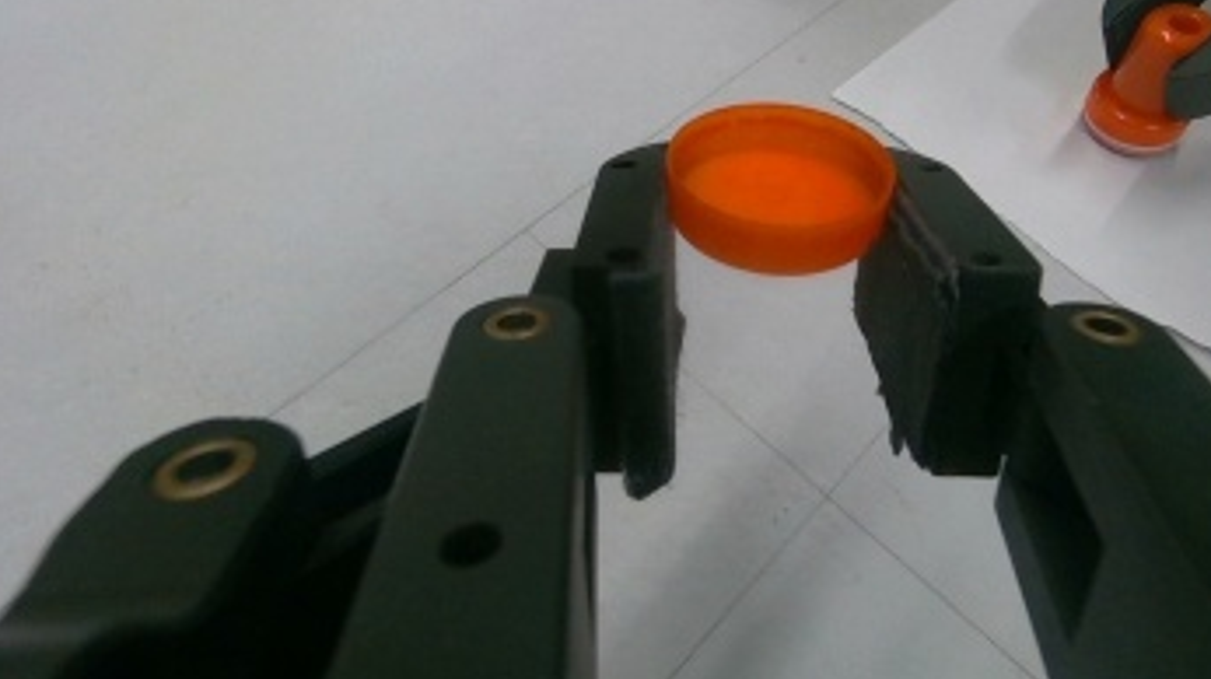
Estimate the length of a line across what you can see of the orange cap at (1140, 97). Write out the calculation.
Physical span: about 3.7 cm
Edge pixels: (1123, 152), (1170, 6)
Span in pixels = sqrt((1170 - 1123)^2 + (152 - 6)^2) = 153 px
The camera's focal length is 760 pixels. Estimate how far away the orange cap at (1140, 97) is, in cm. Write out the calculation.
Distance from the camera = focal length * physical span / span in pixels = 760 * 3.7 / 153 = 18.4 cm
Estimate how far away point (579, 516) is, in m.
0.059
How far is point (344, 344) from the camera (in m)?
0.163
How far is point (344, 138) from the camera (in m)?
0.195
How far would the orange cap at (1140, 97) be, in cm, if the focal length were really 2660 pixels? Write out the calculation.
Distance from the camera = focal length * physical span / span in pixels = 2660 * 3.7 / 153 = 64.3 cm
